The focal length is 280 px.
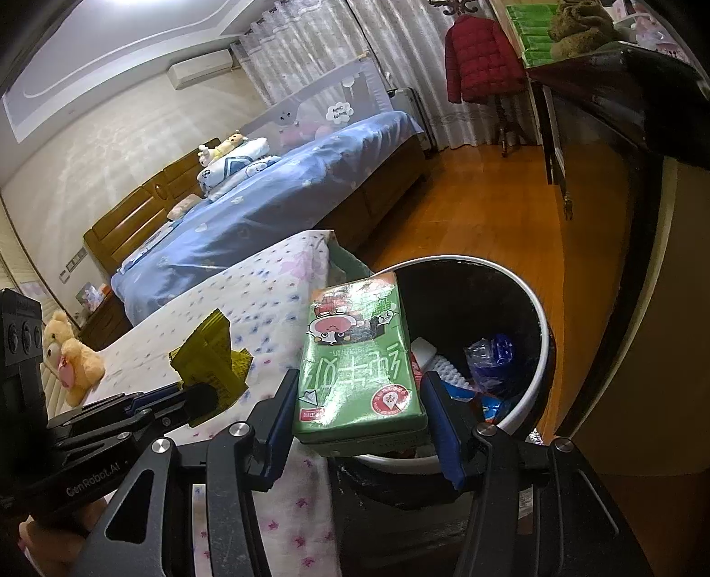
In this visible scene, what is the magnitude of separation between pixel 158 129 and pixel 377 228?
8.664ft

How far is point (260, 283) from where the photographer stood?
34.7 cm

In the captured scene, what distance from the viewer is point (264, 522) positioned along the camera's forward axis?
11.6cm

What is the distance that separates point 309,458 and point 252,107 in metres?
3.838

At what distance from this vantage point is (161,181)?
212.4cm

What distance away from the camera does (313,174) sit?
97.1 cm

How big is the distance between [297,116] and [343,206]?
1.455 metres

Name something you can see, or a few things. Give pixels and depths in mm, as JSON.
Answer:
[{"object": "green carton", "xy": [359, 355], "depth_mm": 111}, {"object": "bin", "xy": [538, 310], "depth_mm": 170}]

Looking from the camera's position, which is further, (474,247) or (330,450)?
(474,247)

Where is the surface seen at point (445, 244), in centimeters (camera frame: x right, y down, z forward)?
(37.2, -18.5, 110.9)

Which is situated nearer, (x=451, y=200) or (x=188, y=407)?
(x=188, y=407)

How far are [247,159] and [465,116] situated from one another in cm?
177.9

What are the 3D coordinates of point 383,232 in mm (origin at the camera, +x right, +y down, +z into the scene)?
(139, -277, 1368)

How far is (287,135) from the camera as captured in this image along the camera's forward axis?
7.081 ft

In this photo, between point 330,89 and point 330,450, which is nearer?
point 330,450

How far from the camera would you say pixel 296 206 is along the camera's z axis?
908mm

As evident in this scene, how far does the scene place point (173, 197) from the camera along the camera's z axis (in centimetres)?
224.6

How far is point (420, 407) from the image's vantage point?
3.42 inches
